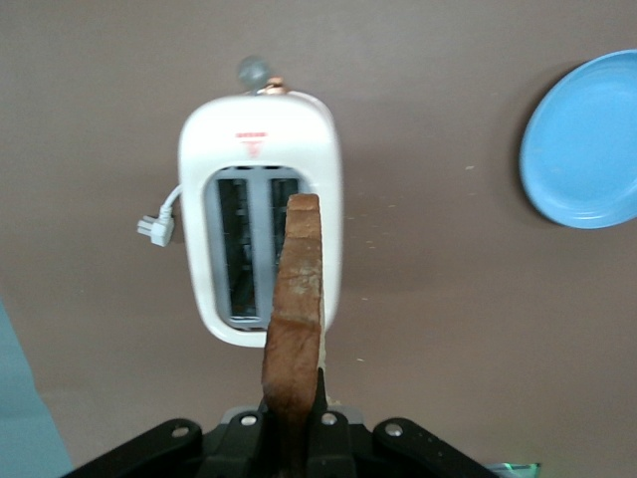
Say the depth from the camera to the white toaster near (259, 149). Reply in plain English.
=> The camera is separated from the white toaster near (259, 149) by 28.7 cm.
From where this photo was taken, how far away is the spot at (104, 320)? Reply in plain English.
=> Seen from the camera, the spot at (104, 320) lies at a depth of 52.2 cm.
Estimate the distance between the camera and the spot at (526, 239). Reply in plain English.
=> The spot at (526, 239) appears at a camera distance of 49.7 cm.
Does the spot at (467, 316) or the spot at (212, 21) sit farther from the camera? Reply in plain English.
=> Comparing how far the spot at (467, 316) and the spot at (212, 21) are from the camera, the farther is the spot at (467, 316).
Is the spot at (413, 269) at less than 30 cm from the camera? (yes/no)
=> No
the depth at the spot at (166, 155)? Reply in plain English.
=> The spot at (166, 155) appears at a camera distance of 44.5 cm.
